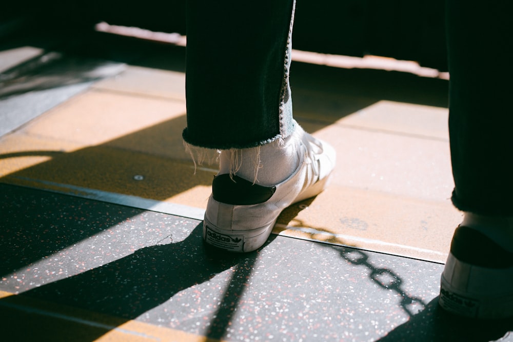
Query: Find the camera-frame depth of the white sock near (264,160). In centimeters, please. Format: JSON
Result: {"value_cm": 88.9}
